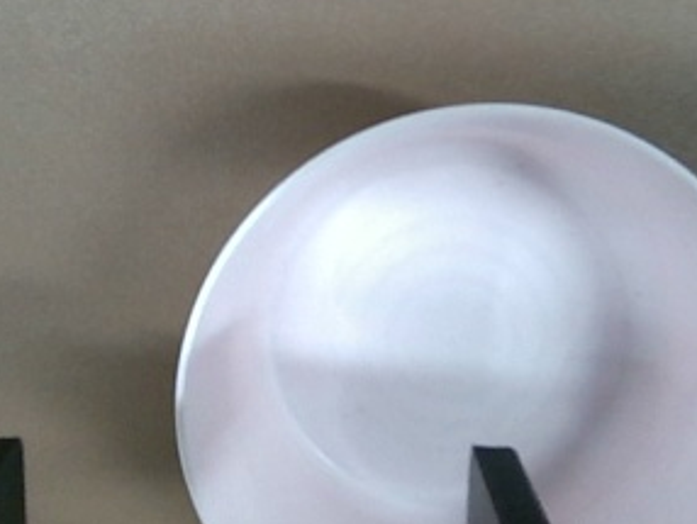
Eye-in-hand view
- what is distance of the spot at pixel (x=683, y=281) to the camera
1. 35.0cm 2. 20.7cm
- 2
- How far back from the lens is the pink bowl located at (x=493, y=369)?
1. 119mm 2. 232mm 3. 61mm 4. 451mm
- 2
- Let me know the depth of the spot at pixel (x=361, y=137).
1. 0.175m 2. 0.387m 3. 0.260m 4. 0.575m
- 1
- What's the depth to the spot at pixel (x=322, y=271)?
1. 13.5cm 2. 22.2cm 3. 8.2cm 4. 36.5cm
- 2
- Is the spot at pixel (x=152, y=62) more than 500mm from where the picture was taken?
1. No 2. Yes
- 1
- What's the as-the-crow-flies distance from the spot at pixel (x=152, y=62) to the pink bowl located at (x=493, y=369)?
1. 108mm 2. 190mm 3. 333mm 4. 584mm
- 1
